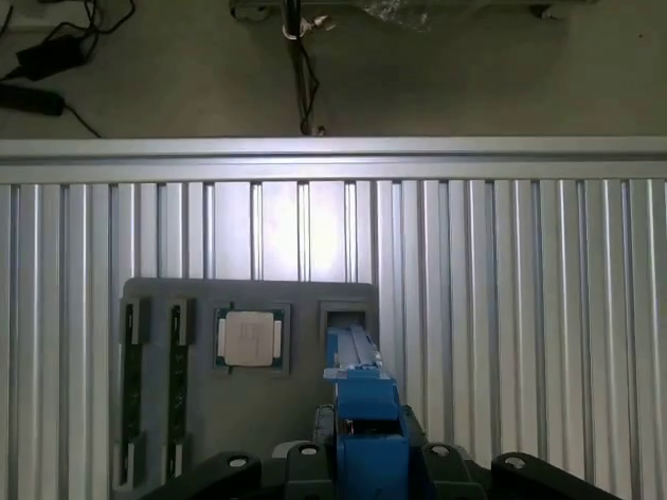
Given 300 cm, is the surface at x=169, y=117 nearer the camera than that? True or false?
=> true
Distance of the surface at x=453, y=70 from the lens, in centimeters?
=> approx. 121.9 cm
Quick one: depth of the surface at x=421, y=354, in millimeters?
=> approx. 347 mm
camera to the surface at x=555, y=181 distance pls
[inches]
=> approx. 14.1 in
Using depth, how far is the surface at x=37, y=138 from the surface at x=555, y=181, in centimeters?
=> approx. 134.7 cm
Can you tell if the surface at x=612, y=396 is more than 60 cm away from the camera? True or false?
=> false
